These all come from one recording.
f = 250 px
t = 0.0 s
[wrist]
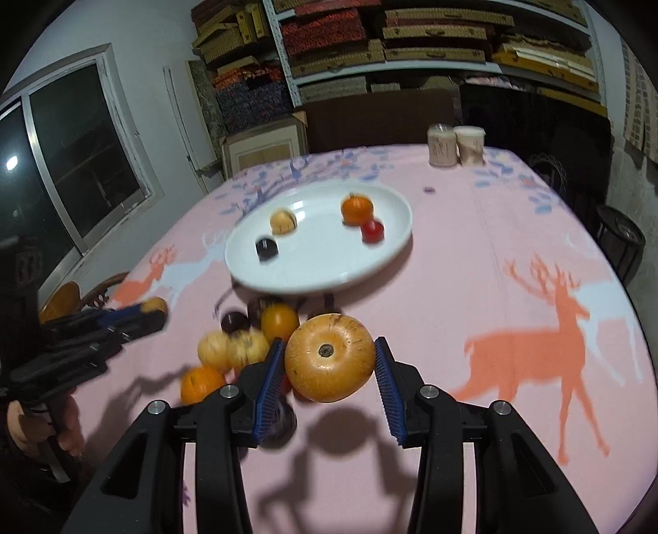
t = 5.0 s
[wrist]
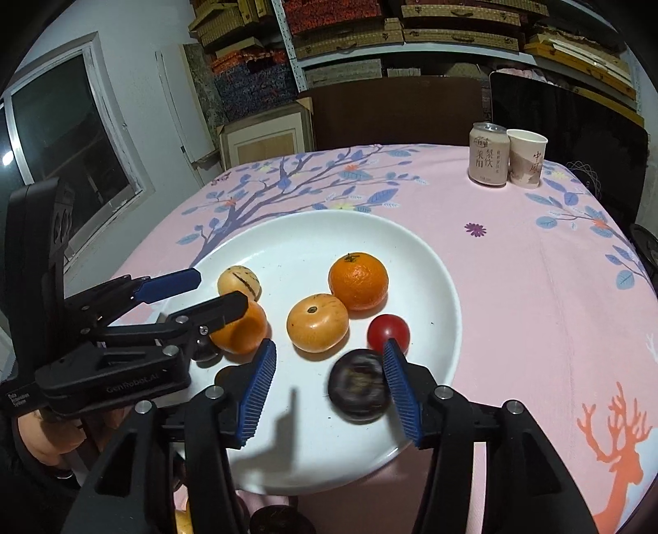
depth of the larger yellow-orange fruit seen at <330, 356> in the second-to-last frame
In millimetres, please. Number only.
106
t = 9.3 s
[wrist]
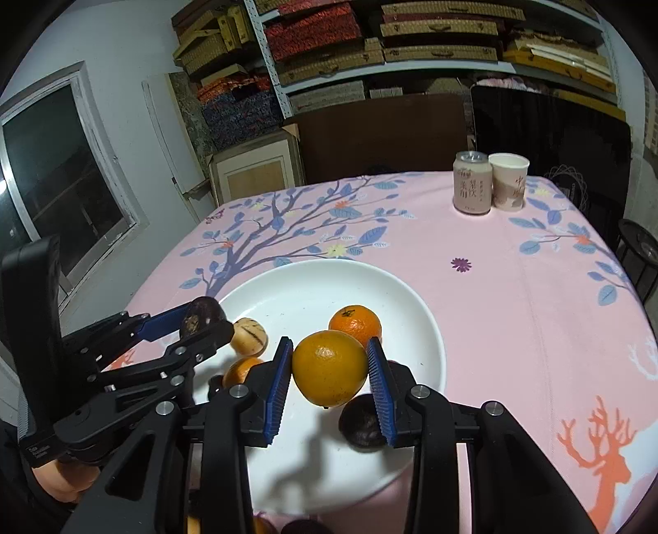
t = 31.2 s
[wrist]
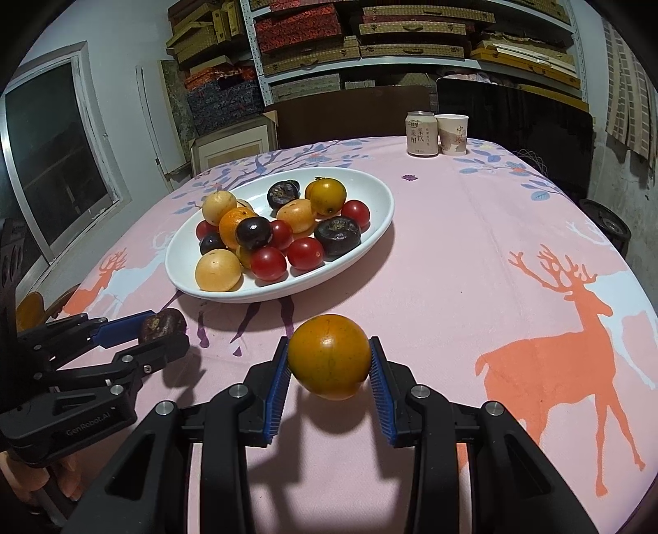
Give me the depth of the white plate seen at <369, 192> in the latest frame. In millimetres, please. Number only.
284
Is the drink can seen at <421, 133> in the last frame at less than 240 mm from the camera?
no
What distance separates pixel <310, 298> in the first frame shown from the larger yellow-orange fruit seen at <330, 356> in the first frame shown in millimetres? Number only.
176
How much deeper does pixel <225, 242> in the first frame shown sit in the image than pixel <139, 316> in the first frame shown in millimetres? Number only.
267
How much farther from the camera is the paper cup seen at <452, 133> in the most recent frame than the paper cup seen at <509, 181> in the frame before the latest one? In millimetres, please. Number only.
101
